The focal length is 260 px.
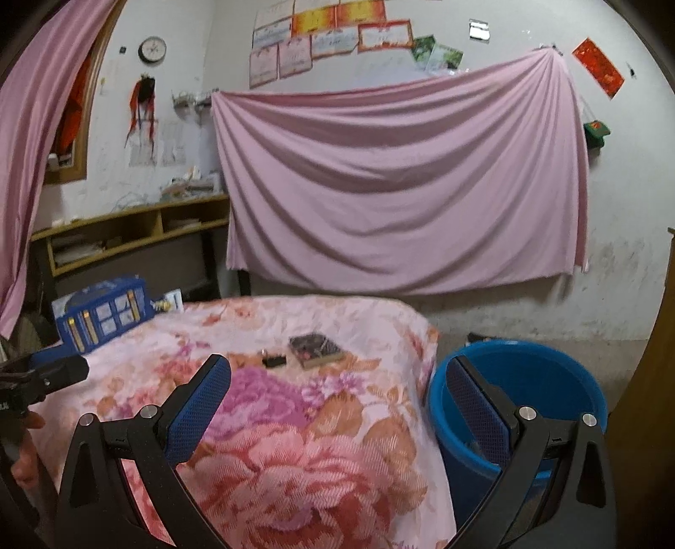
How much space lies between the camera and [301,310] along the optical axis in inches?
16.41

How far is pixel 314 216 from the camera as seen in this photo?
1148mm

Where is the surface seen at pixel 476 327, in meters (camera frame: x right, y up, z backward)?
(0.697, -0.226, -1.126)

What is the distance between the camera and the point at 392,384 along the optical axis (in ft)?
0.77

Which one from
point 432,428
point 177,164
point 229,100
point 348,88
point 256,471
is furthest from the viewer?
point 177,164

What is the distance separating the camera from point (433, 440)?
0.729 feet

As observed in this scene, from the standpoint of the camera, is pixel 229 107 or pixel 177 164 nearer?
pixel 229 107

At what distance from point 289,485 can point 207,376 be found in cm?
10.7

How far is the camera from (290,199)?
3.769 feet

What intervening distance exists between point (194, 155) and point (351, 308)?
59.81 inches

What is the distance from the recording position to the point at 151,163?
1038mm

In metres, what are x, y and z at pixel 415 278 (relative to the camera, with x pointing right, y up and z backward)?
(0.341, 0.012, -1.060)

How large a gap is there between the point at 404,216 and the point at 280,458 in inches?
40.48

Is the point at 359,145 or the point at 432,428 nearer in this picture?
the point at 432,428

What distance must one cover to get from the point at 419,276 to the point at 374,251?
21.9 centimetres

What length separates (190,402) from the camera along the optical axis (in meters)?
0.07

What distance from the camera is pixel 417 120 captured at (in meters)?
0.89

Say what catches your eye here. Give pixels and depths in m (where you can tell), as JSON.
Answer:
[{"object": "blue bucket", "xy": [519, 400]}, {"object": "pink sheet", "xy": [401, 190], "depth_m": 1.023}, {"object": "blue carton", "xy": [105, 310]}, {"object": "dark flat packet", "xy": [317, 349], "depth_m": 0.292}]
